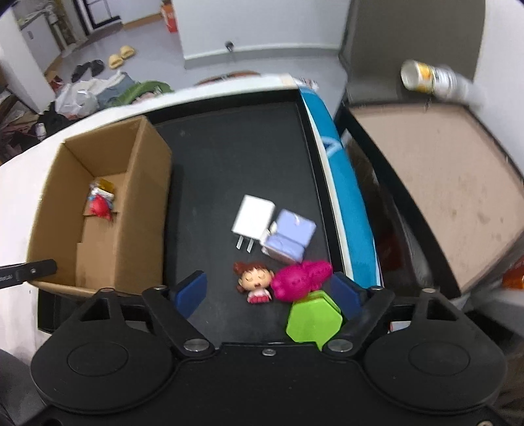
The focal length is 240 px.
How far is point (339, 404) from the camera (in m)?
0.037
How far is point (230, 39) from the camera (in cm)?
107.8
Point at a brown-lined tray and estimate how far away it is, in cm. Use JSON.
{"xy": [436, 183], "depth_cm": 34.1}
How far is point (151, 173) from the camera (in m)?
0.250
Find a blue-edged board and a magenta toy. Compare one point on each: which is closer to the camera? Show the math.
Blue-edged board: pixel (344, 183), depth ≈ 31.1 cm
Magenta toy: pixel (301, 279), depth ≈ 23.2 cm
Comparison: 23.2 < 31.1
Answer: magenta toy
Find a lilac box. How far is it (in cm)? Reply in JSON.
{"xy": [290, 236], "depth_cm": 24.5}
